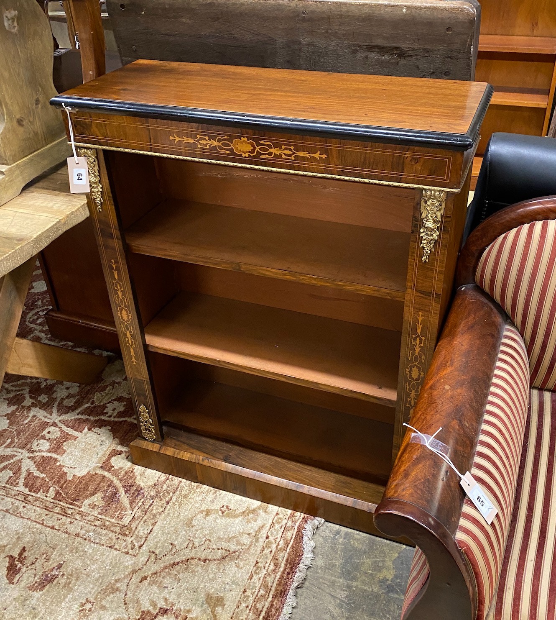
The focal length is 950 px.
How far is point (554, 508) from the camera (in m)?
1.490
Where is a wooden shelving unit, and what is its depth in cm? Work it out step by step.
Location: (276, 265)
Edge pixels: (264, 72), (291, 507)
Size in the image = sqrt((291 - 264)^2 + (507 - 72)^2) = 436 px
Real size ≈ 84.7 cm
Distance from the camera = focal length * real size / size in the image = 950 * 84.7 / 436 = 184.6 cm
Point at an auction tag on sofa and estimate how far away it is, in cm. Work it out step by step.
Location: (478, 498)
Edge pixels: (464, 475), (492, 519)
Size in the image = sqrt((492 - 464)^2 + (519 - 475)^2) = 52 px
Real size ≈ 7.6 cm
Distance from the camera = focal length * real size / size in the image = 950 * 7.6 / 52 = 138.8 cm
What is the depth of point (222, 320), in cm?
201.6
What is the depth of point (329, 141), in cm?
149.6
